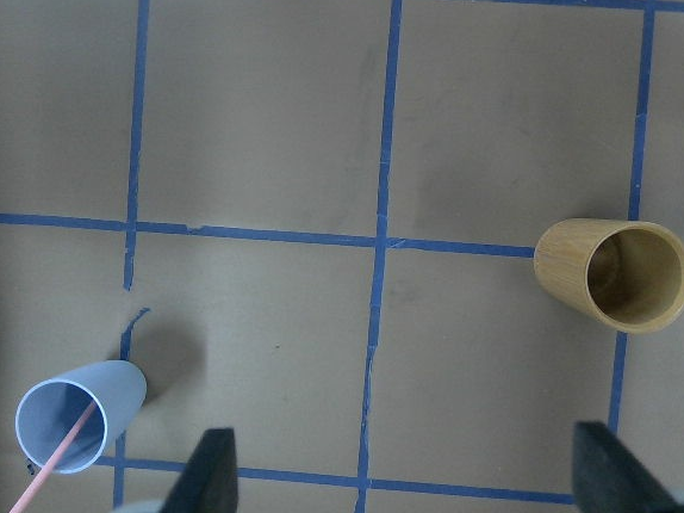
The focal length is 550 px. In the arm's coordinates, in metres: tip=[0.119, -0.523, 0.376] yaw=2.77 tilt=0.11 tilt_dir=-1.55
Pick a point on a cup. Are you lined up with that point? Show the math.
Cup: pixel (623, 272)
Going straight down, the gripper lands at: (391, 299)
Offset right in the picture ≈ 0.211 m
Offset up in the picture ≈ 0.023 m
Picture right, in the arm's axes = (cos(yaw), sin(yaw)) = (cos(2.77), sin(2.77)) = (-0.932, 0.363)
Picture up, in the arm's axes = (-sin(yaw), cos(yaw)) = (-0.363, -0.932)
Move = offset right × picture right + offset up × picture up = 0.211 × (-0.932, 0.363) + 0.023 × (-0.363, -0.932) = (-0.205, 0.055) m
New position = tip + move = (0.119, -0.523) + (-0.205, 0.055) = (-0.086, -0.468) m
Length of the move = √((-0.205)² + 0.055²) = 0.212 m
Lined up (within 0.02 m)? 0.212 ≥ 0.02, so no
